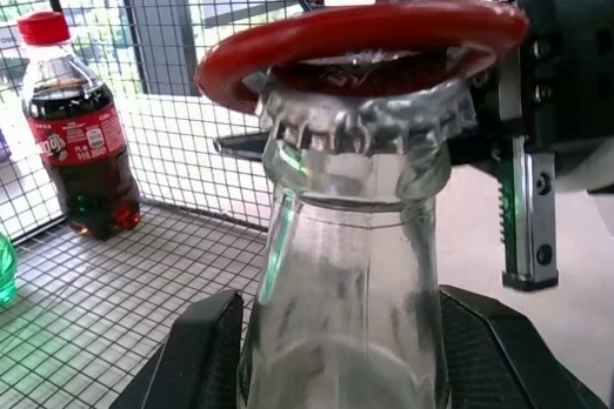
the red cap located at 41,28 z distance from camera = 28.9 cm.
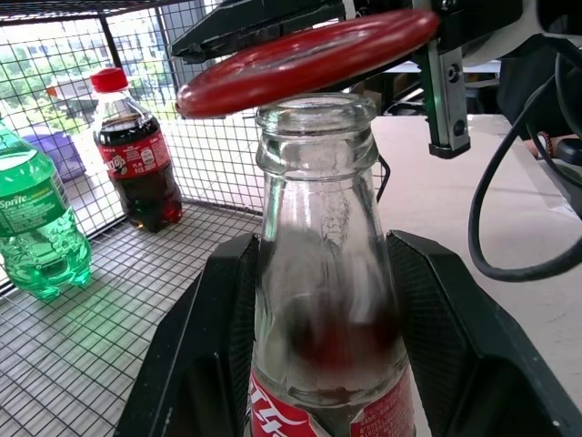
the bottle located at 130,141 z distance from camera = 31.1 cm.
